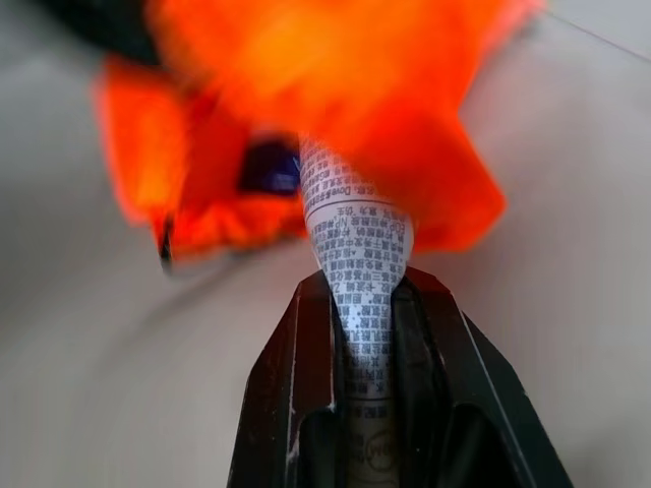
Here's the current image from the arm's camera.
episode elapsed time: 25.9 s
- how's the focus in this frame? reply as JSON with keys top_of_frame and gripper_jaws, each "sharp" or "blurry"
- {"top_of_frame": "blurry", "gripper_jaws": "sharp"}
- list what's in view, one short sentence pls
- Dark gripper jaws, a white item with printed text, a bright orange fabric-like object with a dark patch, and a pale grey surface.
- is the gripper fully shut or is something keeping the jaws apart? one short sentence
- It's closed on an object, which keeps the jaws slightly apart.
- I want to know how far the white tube at (357, 233) is from the camera. Use inches. Round it. Don't use digits.
- Three inches
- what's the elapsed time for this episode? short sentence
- The elapsed time is 25.9 s.
